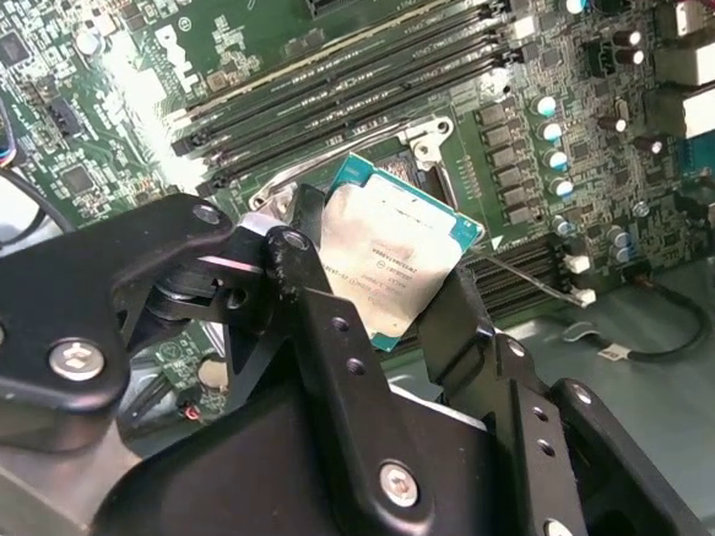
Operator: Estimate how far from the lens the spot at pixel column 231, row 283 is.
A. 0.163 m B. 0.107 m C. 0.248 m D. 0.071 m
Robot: B. 0.107 m
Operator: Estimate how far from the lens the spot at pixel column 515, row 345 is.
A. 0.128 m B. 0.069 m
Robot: A. 0.128 m
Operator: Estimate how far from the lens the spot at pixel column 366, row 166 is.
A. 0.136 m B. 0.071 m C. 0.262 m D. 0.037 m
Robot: A. 0.136 m
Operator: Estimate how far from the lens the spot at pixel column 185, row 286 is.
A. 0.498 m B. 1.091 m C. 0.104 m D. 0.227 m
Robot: C. 0.104 m
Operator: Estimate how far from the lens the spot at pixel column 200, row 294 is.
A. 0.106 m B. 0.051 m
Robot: A. 0.106 m
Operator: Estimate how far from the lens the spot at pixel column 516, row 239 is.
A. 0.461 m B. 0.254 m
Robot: B. 0.254 m
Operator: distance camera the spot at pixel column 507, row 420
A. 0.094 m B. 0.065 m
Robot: A. 0.094 m
